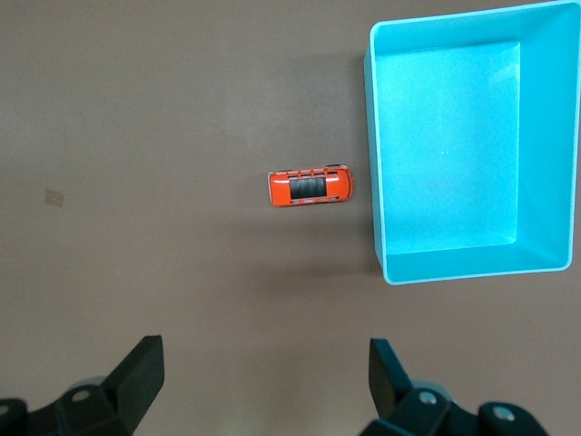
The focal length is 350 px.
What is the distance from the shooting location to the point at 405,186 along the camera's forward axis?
0.528 metres

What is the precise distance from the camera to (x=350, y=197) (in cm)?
53.1

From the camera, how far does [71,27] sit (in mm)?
498

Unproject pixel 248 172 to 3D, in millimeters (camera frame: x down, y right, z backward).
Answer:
(-71, -67, -528)

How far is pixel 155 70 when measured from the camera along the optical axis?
50.5 centimetres

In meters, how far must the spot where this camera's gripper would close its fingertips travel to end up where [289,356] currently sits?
0.448

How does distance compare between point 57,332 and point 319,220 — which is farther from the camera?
point 57,332

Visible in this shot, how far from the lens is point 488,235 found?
0.538 metres

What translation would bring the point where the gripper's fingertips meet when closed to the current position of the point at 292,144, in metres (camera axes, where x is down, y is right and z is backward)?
(-0.170, 0.011, -0.357)

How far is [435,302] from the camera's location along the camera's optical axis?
557mm

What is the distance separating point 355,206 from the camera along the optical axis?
0.534 m

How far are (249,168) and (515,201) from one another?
0.402 meters

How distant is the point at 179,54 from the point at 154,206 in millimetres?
226

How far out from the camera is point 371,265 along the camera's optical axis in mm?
549

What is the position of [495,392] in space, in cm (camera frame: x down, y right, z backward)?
(29.0, 33.9, -58.2)

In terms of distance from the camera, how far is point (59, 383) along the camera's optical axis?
1.963 feet

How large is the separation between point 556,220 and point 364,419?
0.431m

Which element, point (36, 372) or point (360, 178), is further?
point (36, 372)

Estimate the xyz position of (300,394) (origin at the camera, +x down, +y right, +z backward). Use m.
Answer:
(0.297, 0.012, -0.591)

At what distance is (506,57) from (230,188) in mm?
439

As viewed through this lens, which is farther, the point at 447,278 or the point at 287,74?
the point at 287,74

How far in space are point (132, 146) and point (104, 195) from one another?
8.9 cm

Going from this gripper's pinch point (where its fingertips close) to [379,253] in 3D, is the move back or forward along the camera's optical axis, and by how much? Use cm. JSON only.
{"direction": "forward", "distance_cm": 31.0}

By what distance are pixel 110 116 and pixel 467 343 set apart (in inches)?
26.02

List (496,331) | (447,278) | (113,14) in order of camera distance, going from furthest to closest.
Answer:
1. (496,331)
2. (113,14)
3. (447,278)

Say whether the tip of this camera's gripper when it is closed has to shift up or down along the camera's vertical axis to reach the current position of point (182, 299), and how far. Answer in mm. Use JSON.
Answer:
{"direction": "down", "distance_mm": 69}

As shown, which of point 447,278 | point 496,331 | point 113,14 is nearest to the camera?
point 447,278
